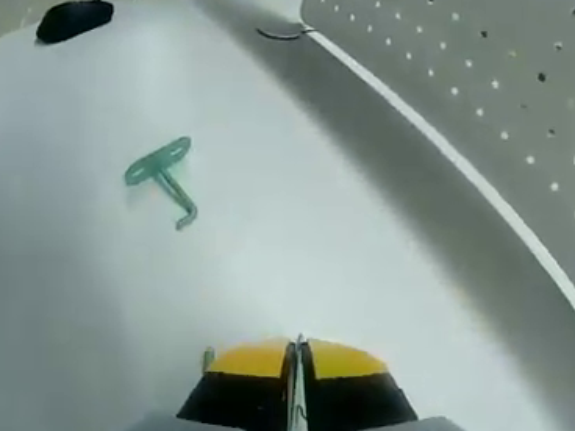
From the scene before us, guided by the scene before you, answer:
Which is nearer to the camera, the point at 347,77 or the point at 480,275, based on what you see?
the point at 480,275

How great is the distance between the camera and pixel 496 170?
0.675 feet

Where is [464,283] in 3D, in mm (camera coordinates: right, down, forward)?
(104, 42, 173)

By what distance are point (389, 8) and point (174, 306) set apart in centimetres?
27.0

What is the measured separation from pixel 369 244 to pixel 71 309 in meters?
0.160

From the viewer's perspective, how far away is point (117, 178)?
0.178 metres

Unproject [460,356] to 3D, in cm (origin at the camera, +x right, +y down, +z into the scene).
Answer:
(8.9, 7.6, 14.5)

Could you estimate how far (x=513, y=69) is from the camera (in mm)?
164

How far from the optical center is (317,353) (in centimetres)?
9.2

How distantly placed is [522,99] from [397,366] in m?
0.180

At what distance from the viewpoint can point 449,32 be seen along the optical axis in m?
0.194

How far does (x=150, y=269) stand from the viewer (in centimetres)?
15.0

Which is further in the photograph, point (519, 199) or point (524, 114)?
point (519, 199)

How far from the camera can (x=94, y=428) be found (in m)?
0.100

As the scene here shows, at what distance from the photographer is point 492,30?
0.536 ft

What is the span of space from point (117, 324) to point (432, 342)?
0.151 metres

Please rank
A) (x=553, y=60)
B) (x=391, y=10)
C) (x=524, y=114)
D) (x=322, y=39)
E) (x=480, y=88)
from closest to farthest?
(x=553, y=60), (x=524, y=114), (x=480, y=88), (x=391, y=10), (x=322, y=39)

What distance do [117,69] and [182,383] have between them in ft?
0.844

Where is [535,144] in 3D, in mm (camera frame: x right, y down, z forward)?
(164, -43, 171)

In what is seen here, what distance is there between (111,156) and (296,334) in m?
0.153

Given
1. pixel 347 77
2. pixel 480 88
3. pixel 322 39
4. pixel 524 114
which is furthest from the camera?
pixel 322 39

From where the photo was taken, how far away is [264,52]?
0.972 ft

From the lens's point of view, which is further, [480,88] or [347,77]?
[347,77]
